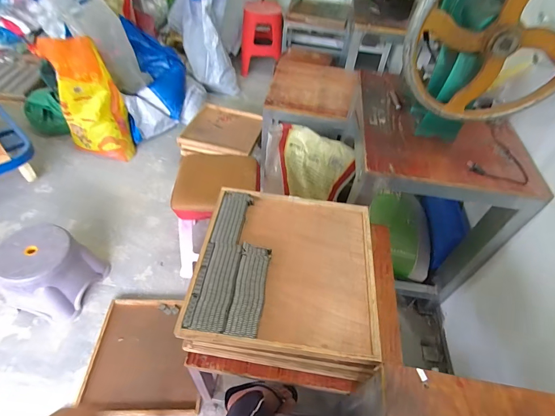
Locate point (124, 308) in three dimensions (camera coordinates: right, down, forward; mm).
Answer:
(-610, 403, 1281)

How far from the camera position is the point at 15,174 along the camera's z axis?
1683mm

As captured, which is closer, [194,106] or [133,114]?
[133,114]

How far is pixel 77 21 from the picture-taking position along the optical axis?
1617mm

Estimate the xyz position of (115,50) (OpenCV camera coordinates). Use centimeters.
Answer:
(-86.5, -84.2, 176.2)

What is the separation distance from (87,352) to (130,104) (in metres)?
1.364

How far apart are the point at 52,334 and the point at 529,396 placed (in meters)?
1.471

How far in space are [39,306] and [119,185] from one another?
0.755m

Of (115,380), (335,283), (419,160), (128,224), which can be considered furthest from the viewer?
(128,224)

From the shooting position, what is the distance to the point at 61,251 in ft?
3.894

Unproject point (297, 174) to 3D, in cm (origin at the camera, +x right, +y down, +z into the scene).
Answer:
(8.5, -14.0, 134.6)

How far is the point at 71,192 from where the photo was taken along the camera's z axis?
1.728m

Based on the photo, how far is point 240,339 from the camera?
621mm

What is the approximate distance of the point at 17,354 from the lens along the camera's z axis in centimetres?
118.0

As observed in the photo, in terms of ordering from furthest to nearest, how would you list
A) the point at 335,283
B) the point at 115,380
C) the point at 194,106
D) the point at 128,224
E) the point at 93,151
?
the point at 194,106 → the point at 93,151 → the point at 128,224 → the point at 115,380 → the point at 335,283

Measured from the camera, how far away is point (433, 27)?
2.391 feet

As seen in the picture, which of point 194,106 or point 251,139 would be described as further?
point 194,106

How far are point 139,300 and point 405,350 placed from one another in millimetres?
1122

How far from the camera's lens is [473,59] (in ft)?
2.649

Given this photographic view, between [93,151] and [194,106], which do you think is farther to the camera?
[194,106]

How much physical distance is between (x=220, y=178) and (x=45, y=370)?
94.6cm

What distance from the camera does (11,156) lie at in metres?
1.480

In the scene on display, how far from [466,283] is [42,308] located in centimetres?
160.5
